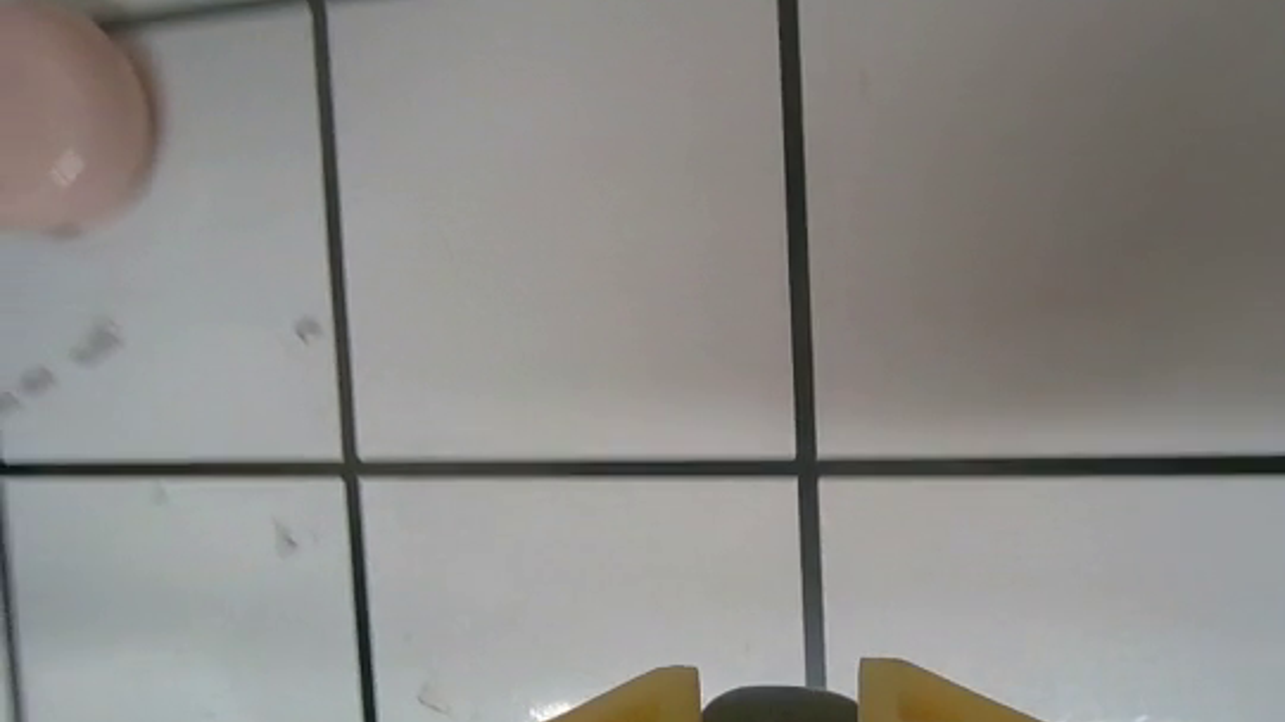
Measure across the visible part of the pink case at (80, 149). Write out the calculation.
Real size ≈ 4.7 cm
Opposite edges: (80, 8), (80, 231)
Size in pixels = 231 − 8 = 223 px
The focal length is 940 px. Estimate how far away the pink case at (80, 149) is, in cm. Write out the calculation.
Depth = focal length × real size / size in pixels = 940 × 4.7 / 223 = 19.8 cm
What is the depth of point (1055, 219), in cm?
16.4
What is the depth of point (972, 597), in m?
0.172
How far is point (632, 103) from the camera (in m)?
0.180
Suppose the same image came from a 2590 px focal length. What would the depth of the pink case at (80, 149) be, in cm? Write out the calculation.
Depth = focal length × real size / size in pixels = 2590 × 4.7 / 223 = 54.6 cm
